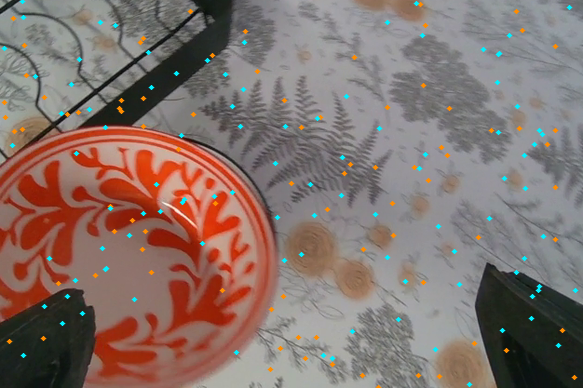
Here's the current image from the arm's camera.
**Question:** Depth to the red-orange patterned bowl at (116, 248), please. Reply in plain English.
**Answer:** 19.4cm or so.

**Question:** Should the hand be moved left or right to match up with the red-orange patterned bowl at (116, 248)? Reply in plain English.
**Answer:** Left, as far as I can tell.

